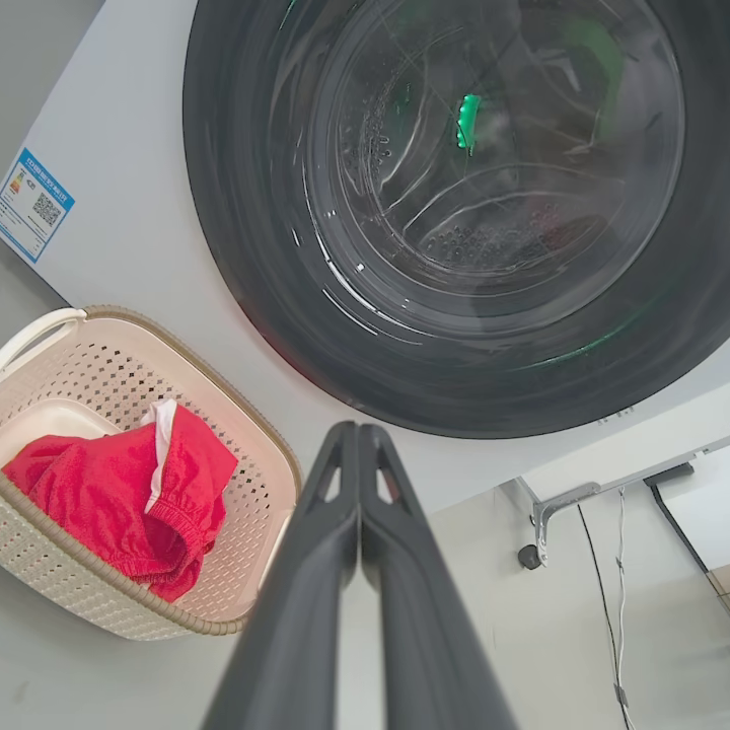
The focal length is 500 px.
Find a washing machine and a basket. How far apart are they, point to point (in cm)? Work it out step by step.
Washing machine: pixel (499, 221), depth ≈ 41.2 cm
Basket: pixel (79, 373), depth ≈ 45.1 cm
Difference in the image plane ≈ 39.6 cm
Depth difference = 45.1 − 41.2 = 3.9 cm
Straight-line distance = √(difference in the image plane² + depth difference²) = √(39.6² + 3.9²) = 39.8 cm
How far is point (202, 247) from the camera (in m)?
0.461
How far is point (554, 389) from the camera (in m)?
0.410
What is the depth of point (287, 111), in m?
0.367
